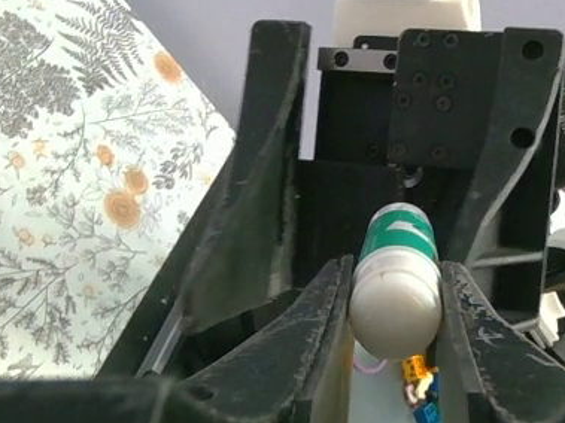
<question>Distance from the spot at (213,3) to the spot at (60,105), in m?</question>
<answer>0.244 m</answer>
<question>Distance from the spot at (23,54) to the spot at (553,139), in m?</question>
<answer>0.549 m</answer>
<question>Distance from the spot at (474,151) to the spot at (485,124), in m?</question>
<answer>0.010 m</answer>
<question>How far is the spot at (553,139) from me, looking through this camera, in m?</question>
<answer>0.208 m</answer>
